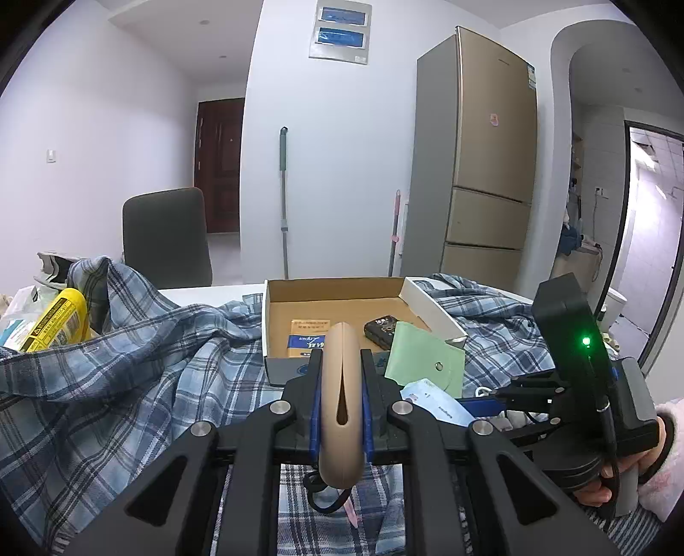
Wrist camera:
How far into the scene is the tall gold fridge at (491, 162), counting from the camera? Roughly is fine. Tell me briefly. That's 92 centimetres.
Which sits further from the lens, the point at (149, 140) or the grey chair at (167, 238)? Tell me briefly. The point at (149, 140) is more distant.
Order the point at (444, 383) and the point at (390, 81) by distance to the camera: which is closest? Tell me briefly. Pretty sure it's the point at (444, 383).
Taking 200 centimetres as the threshold, is the point at (163, 285) beyond it from the camera? Reply YES or NO. NO
which one closer to camera, the point at (364, 312) or the point at (140, 296)? Tell me briefly. The point at (140, 296) is the nearer one.
Quick one: depth of the point at (372, 403)? Roughly is fine. Tell me briefly. 8 centimetres or so.
